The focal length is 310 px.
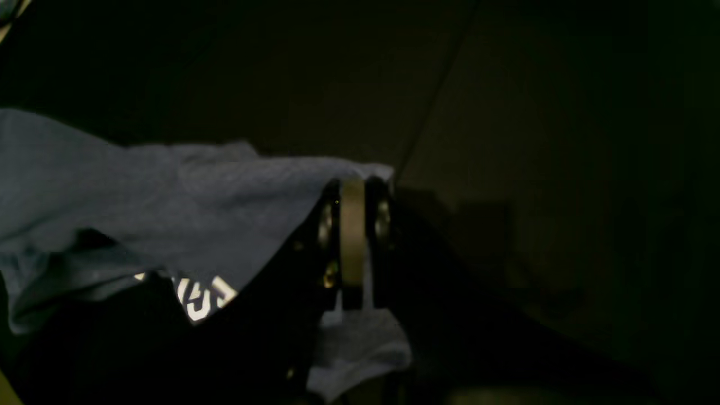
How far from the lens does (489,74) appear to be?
0.303 metres

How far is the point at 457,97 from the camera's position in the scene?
0.987 ft

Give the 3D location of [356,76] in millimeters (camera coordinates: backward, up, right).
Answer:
(-315, 129, -5)

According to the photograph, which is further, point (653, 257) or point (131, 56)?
point (131, 56)

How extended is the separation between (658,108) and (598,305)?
188 mm

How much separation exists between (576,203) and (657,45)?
0.591 ft

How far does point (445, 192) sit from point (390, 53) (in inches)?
6.14

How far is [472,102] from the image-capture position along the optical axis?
29.8 centimetres

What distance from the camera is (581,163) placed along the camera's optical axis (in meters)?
0.273

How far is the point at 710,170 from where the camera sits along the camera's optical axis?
257 mm

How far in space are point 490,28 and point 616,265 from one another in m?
0.252

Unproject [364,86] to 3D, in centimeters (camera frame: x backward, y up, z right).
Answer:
(-31.1, 11.7, 0.3)

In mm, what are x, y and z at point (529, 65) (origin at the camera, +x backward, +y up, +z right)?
(-300, 134, 164)

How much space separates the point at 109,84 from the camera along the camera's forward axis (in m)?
0.337

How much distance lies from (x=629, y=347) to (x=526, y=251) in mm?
100

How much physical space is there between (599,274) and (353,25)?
33.0 cm

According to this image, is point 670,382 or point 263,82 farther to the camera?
point 263,82

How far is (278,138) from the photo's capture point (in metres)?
0.304

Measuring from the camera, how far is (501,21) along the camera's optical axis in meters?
0.317

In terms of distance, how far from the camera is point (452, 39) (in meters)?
0.317
